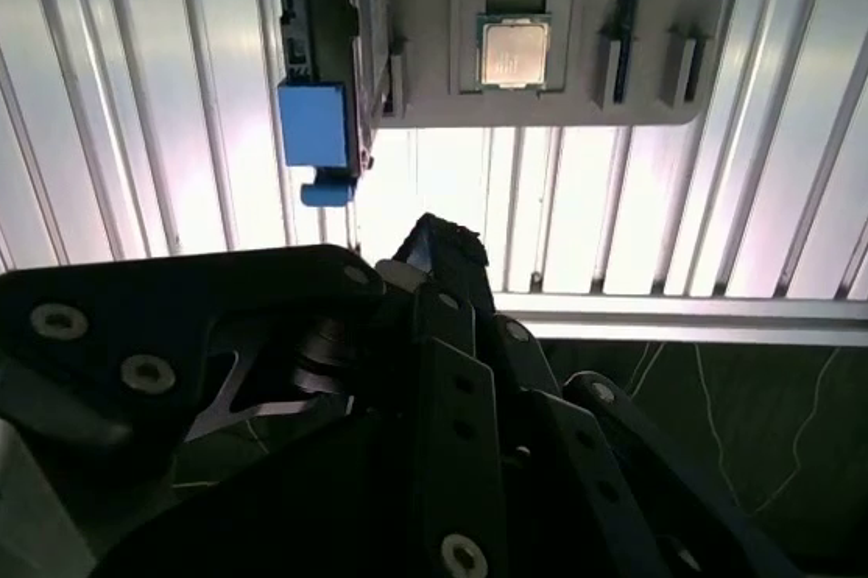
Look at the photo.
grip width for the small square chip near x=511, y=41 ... 0.033 m
